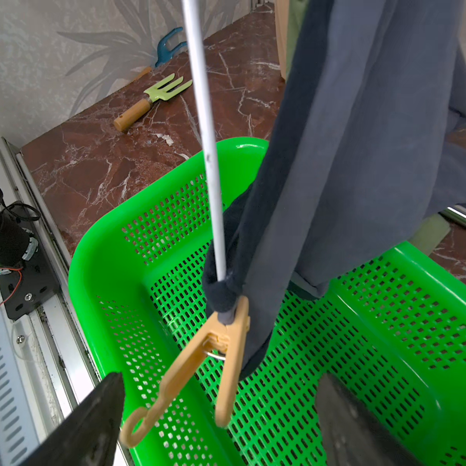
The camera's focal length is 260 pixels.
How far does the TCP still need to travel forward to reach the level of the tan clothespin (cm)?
Still 2.9 centimeters.
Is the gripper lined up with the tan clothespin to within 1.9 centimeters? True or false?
true
